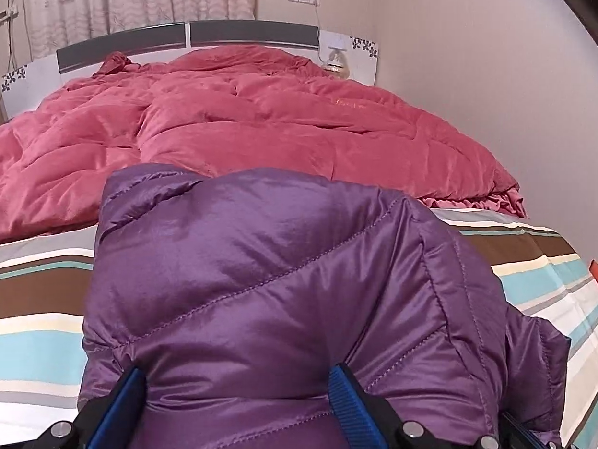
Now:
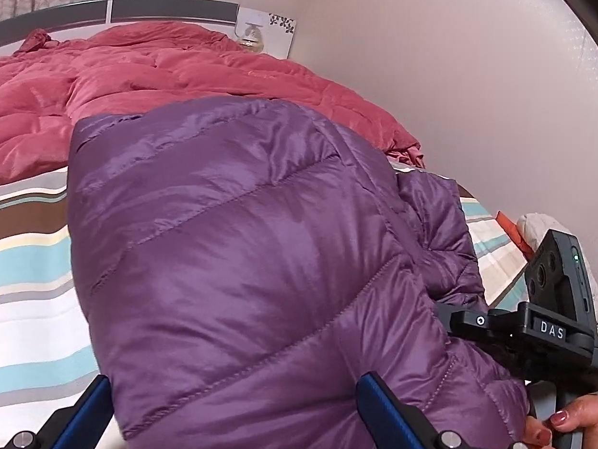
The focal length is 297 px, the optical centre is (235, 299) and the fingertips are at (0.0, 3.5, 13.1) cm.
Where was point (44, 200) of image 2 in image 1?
[81, 267]
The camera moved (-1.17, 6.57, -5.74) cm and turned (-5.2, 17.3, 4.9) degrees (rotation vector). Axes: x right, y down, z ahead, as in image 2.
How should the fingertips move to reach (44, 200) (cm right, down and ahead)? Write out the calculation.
In image 1: (81, 267)
Lens distortion: too large to triangulate
Depth by eye: about 23.8 cm
Right of the camera: about -19.0 cm
Down from the camera: about -9.8 cm
Offset = (right, down, depth) - fingertips = (-19.0, -9.8, 23.8) - (0.0, 3.5, 13.1) = (-19.0, -13.3, 10.7) cm
Between the fingers? no
